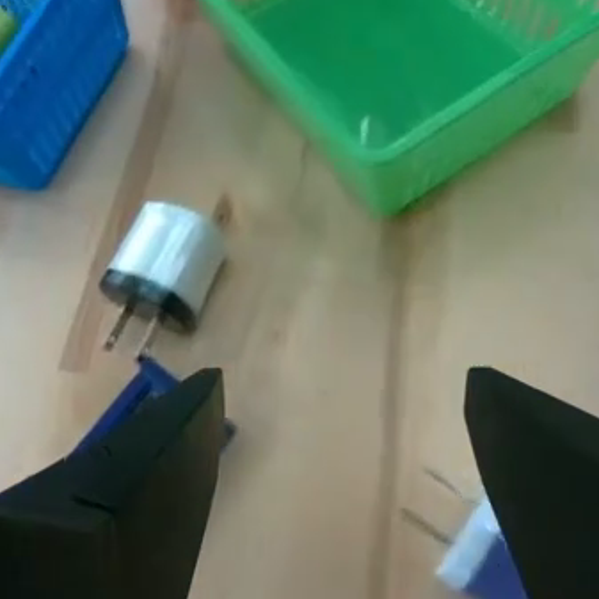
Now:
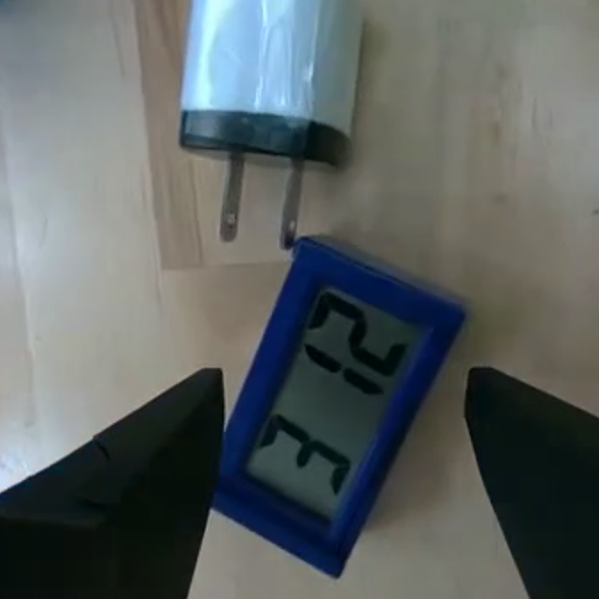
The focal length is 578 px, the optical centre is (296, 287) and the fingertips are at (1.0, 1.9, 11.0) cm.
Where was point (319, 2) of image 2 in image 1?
[201, 232]
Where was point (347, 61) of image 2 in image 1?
[207, 270]
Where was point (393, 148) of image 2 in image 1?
[219, 333]
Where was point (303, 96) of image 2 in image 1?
[175, 276]
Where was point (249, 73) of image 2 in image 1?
[152, 259]
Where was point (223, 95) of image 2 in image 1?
[133, 265]
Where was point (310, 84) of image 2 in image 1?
[181, 270]
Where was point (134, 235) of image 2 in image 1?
[49, 343]
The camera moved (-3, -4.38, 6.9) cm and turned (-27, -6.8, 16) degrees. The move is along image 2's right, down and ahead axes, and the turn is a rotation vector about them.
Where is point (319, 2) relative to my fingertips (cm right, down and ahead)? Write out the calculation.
Same point in image 1: (201, 232)
Lens distortion: small
With the camera's turn undone = (201, 232) rotated by (27, 6.8, -16) degrees = (206, -48)
Disparity in x = 206 - 319 = -113 px
Pixels from centre = 206 - 296 = -90 px
Depth = (focal length * move right - pixels from centre * move ahead) / disparity = (578 * (-3) - (-90) * 6.9) / (-113) = (-1734 - (-621)) / (-113) = -1113 / (-113) = 9.8 cm
Right of the camera = (x - centre x) * depth / focal length = (319 - 296) * 9.8 / 578 = 0.4 cm
Down from the camera = (y - centre y) * depth / focal length = (2 - 287) * 9.8 / 578 = -4.8 cm
Offset = (right, down, depth) - fingertips = (0.4, -4.8, 9.8) - (1.0, 1.9, 11.0) = (-0.6, -6.7, -1.2) cm
Between the fingers? no
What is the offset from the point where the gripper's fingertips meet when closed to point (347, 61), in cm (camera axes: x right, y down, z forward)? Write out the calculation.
Same point in image 1: (207, 270)
Lens distortion: small
With the camera's turn undone = (207, 270) rotated by (27, 6.8, -16) degrees = (227, -3)
Disparity in x = 227 - 347 = -120 px
Pixels from centre = 227 - 296 = -69 px
Depth = (focal length * move right - pixels from centre * move ahead) / disparity = (578 * (-3) - (-69) * 6.9) / (-120) = (-1734 - (-476.1)) / (-120) = -1257.9 / (-120) = 10.5 cm
Right of the camera = (x - centre x) * depth / focal length = (347 - 296) * 10.5 / 578 = 0.9 cm
Down from the camera = (y - centre y) * depth / focal length = (61 - 287) * 10.5 / 578 = -4.1 cm
Offset = (right, down, depth) - fingertips = (0.9, -4.1, 10.5) - (1.0, 1.9, 11.0) = (-0.1, -6.0, -0.5) cm
Between the fingers? no
